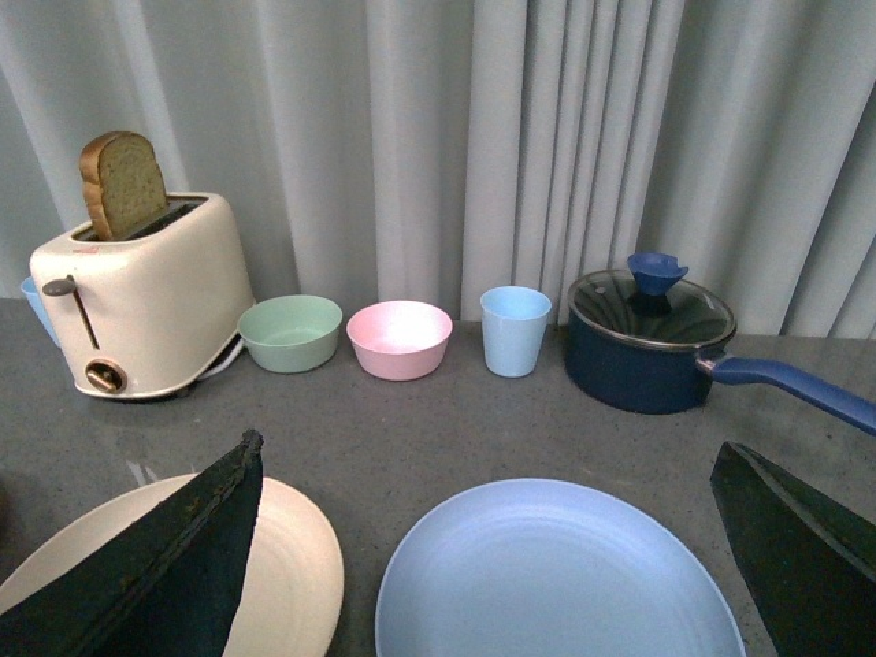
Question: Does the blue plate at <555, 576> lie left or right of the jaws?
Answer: right

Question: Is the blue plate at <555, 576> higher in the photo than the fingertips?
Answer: no

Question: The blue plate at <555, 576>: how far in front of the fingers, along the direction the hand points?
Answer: about 6.7 inches

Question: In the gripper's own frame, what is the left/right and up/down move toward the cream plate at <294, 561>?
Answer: 4.3 inches left, 10.2 inches down

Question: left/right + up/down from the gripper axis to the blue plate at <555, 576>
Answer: 2.9 inches right, 10.6 inches down

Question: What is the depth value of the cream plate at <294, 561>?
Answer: about 15.0 inches

